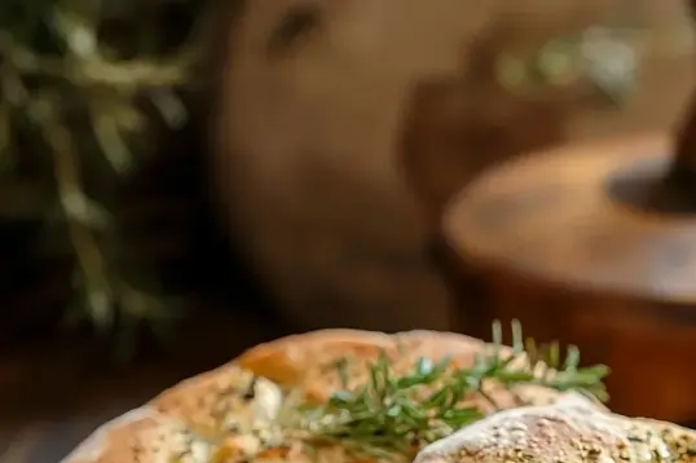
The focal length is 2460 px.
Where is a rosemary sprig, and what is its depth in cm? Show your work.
Position in the image: (441, 393)
Edge pixels: (296, 427), (604, 367)
Apparent span = sqrt((604 - 296)^2 + (427 - 367)^2) = 314 px
Actual span: about 9.0 cm
Distance = focal length * actual span / apparent span = 2460 * 9.0 / 314 = 70.5 cm
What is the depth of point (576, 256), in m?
0.916
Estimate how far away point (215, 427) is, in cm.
71.8
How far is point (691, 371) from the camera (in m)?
0.896
